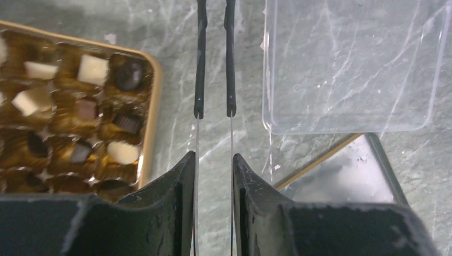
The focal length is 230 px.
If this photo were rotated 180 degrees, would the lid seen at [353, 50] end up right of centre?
no
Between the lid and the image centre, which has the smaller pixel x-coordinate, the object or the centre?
the centre
